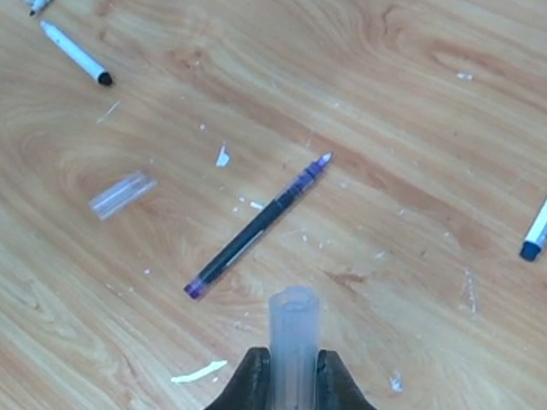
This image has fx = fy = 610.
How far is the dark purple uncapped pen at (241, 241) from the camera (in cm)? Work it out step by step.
Physical span ≈ 12.1 cm
Opposite edges: (188, 295), (330, 154)
Span in pixels = √((330 − 188)² + (295 − 154)²) = 200 px
Depth = focal length × physical span / span in pixels = 610 × 12.1 / 200 = 36.9 cm
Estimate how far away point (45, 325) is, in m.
0.375
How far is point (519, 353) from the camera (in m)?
0.321
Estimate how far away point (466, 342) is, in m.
0.327
